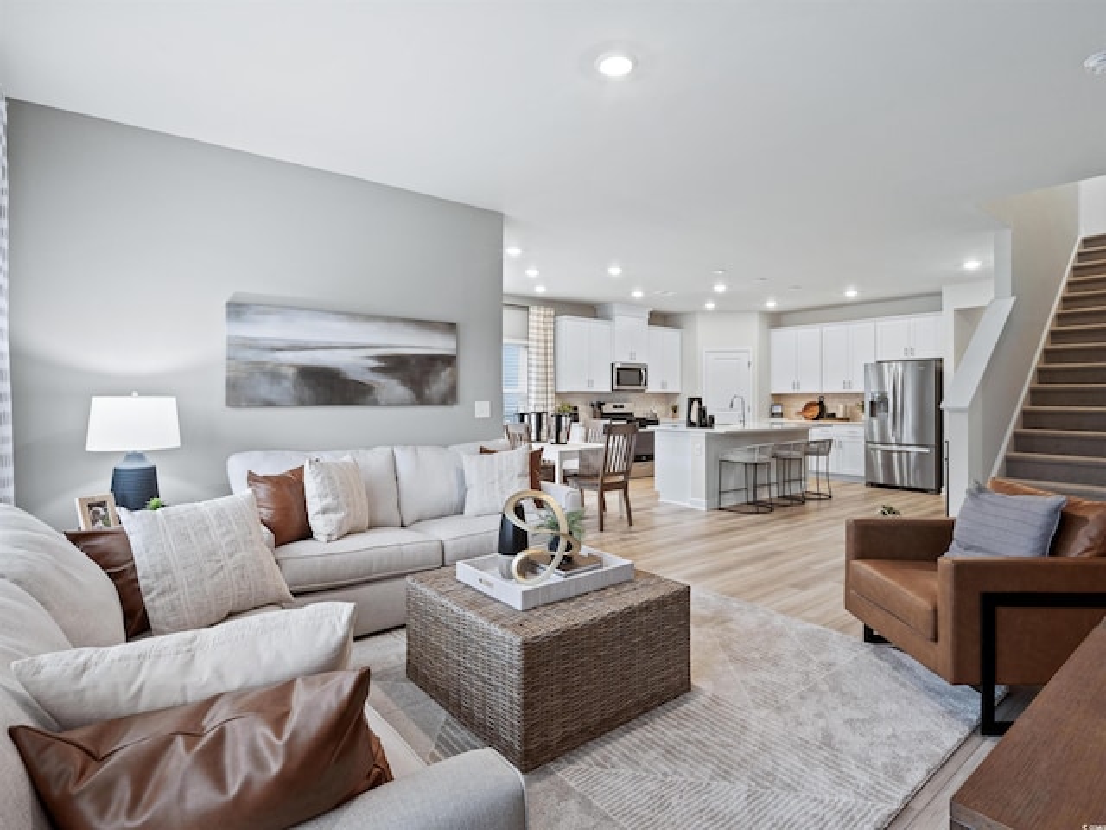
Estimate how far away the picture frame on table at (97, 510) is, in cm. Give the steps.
Edge pixels: (77, 515), (116, 508)
Real span ≈ 19.1 cm
Apparent span = √((116 - 77)² + (515 - 508)²) = 40 px
Focal length ≈ 600 px
Distance from the camera = focal length · real span / apparent span = 600 · 19.1 / 40 = 286.5 cm
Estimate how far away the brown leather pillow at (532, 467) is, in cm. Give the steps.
Edge pixels: (478, 452), (543, 456)
Real span ≈ 42.3 cm
Apparent span = √((543 - 478)² + (456 - 452)²) = 65 px
Distance from the camera = focal length · real span / apparent span = 600 · 42.3 / 65 = 390.5 cm
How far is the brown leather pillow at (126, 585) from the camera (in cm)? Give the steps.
Edge pixels: (79, 530), (142, 635)
Real span ≈ 40.4 cm
Apparent span = √((142 - 79)² + (635 - 530)²) = 122 px
Distance from the camera = focal length · real span / apparent span = 600 · 40.4 / 122 = 198.7 cm
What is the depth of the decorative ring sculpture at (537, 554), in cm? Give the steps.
Edge pixels: (534, 489), (534, 584)
Real span ≈ 35.7 cm
Apparent span = 584 - 489 = 95 px
Distance from the camera = focal length · real span / apparent span = 600 · 35.7 / 95 = 225.5 cm
